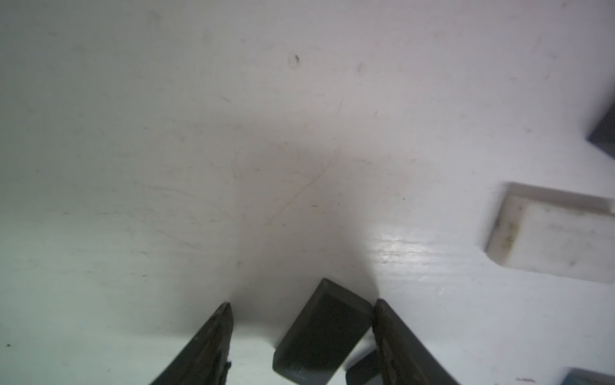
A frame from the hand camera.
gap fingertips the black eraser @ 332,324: 14 millimeters
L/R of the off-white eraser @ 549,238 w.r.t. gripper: right
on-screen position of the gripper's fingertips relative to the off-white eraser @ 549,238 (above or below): below
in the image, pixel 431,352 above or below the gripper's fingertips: below
